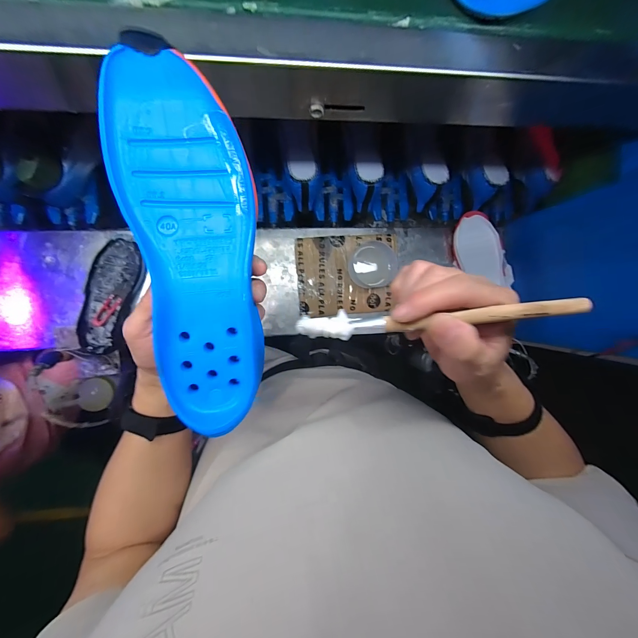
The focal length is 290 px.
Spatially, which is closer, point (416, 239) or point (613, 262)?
point (613, 262)

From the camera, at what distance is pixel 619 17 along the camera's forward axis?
0.293 m

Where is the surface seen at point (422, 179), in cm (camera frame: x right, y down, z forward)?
(22.6, -30.5, 63.0)

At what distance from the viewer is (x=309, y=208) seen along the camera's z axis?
657mm

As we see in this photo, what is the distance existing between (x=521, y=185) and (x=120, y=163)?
0.885 m

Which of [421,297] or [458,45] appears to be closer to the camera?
[421,297]

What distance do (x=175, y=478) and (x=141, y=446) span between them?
0.057 metres

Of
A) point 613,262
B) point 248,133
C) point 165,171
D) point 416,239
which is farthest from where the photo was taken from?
point 416,239

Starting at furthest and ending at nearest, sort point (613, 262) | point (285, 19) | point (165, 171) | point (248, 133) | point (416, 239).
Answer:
point (416, 239) > point (248, 133) > point (613, 262) > point (285, 19) > point (165, 171)

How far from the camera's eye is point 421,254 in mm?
701

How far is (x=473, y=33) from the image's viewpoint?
277 millimetres

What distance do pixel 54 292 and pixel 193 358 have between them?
1.918 feet

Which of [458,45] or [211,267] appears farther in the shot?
[458,45]

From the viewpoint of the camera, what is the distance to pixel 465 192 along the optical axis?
2.366ft

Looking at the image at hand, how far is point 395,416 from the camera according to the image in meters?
0.295

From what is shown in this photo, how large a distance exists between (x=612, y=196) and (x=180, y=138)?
715 millimetres

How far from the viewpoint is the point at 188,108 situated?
213 mm

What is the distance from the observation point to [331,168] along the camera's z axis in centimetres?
68.7

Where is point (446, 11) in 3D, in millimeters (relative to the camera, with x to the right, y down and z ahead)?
(120, -289, 270)

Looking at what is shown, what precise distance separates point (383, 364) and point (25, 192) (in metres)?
0.742

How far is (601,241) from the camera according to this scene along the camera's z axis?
544 millimetres

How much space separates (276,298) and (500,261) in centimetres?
53.7

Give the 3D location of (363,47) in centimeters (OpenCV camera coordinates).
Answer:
(4.0, -24.6, 26.0)
